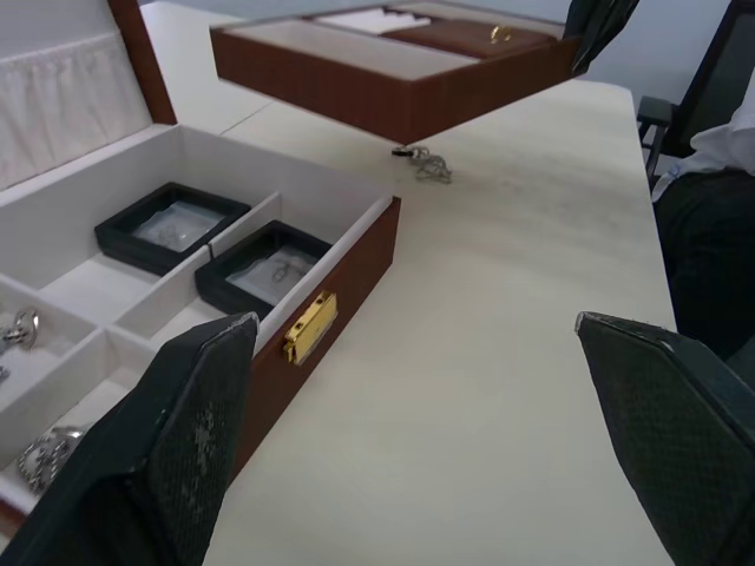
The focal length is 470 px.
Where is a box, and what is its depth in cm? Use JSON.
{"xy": [334, 65], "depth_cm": 22.0}
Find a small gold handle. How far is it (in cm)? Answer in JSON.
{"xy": [308, 330], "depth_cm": 20.1}
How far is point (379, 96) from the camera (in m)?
0.210
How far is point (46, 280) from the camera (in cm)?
26.0
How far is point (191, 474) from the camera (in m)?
0.066
